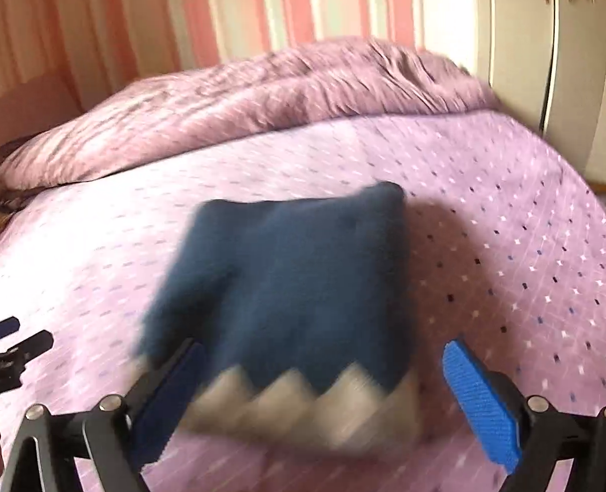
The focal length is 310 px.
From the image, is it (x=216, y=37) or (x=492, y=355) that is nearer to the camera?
(x=492, y=355)

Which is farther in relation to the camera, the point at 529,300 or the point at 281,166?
the point at 281,166

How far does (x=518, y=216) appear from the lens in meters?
0.34

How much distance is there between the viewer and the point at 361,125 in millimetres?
658

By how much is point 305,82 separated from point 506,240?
607 millimetres

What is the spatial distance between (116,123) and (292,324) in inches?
35.59

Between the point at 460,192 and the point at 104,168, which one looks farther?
the point at 104,168

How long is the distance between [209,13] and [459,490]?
1883mm

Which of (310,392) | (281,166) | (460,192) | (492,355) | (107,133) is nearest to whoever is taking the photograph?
(310,392)

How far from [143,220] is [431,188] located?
0.49 m

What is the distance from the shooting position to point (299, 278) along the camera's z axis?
22.7 centimetres

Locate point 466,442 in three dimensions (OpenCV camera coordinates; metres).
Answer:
(0.119, 0.146, 0.169)

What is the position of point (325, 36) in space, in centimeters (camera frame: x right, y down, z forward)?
(10.0, -108.5, 132.0)

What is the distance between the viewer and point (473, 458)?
0.16 metres

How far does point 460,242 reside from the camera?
1.075 feet

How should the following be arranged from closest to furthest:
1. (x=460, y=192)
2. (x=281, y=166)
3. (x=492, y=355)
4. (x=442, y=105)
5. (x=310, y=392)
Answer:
(x=310, y=392), (x=492, y=355), (x=460, y=192), (x=281, y=166), (x=442, y=105)

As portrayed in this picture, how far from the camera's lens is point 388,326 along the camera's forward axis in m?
0.19

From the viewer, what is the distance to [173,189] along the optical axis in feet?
1.91

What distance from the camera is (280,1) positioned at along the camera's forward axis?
3.933 feet

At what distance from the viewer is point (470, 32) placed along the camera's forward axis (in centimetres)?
82.7

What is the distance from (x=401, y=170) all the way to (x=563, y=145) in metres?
1.16

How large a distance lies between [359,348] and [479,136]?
57.2cm

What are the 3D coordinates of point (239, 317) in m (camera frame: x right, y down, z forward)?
(-0.046, 0.051, 0.214)
